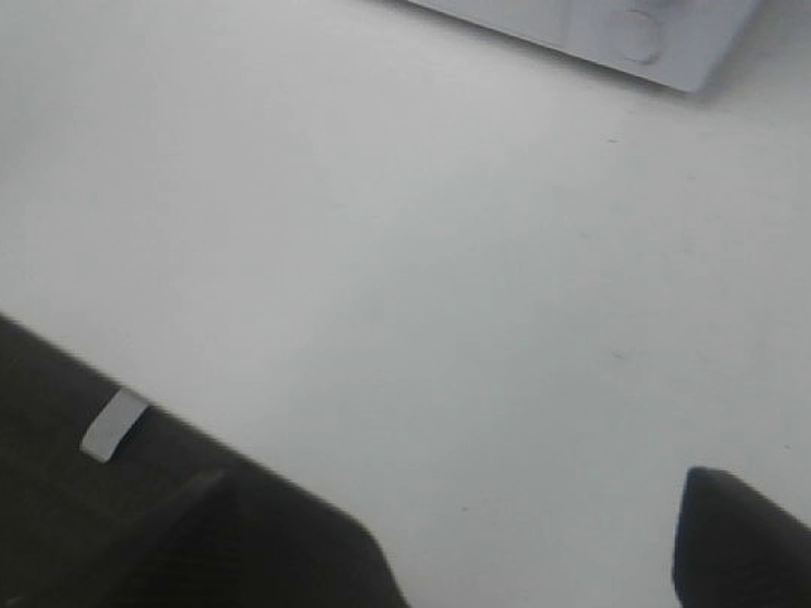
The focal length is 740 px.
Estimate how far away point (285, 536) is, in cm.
37.0
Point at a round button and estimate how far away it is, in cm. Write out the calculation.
Pixel: (638, 29)
Opposite edges: (615, 39), (662, 34)
Size in the image = √((662 - 615)² + (39 - 34)²) = 47 px
Actual size ≈ 2.9 cm
Distance = focal length × actual size / size in the image = 740 × 2.9 / 47 = 45.7 cm
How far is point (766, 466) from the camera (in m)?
0.361
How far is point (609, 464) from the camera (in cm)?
36.8
